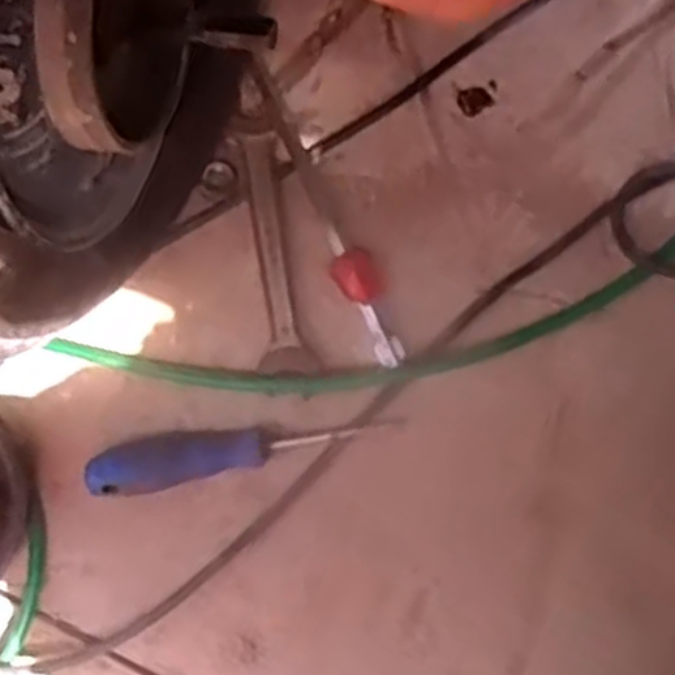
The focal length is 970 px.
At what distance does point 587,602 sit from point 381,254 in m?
0.24

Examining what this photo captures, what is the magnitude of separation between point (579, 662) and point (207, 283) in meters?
0.32

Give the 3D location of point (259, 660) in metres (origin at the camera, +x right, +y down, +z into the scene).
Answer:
(-0.044, 0.184, 0.575)

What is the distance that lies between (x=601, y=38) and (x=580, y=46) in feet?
0.04

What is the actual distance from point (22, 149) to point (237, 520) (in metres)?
0.27

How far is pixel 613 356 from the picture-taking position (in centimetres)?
57.9

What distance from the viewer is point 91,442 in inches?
23.27

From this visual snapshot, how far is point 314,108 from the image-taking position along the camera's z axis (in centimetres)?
60.2

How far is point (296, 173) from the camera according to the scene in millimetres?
592

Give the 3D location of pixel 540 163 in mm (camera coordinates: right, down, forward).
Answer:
(125, -107, 594)

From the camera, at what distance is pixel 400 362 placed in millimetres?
577

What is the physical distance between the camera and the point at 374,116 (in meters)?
0.60

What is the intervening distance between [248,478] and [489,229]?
0.685 ft

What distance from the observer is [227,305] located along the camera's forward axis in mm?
594

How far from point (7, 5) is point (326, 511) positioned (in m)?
0.33

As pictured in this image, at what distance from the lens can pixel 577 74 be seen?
58.6cm

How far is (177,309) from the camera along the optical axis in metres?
0.59

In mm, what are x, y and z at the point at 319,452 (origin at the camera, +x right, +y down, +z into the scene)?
(-10, 67, 579)
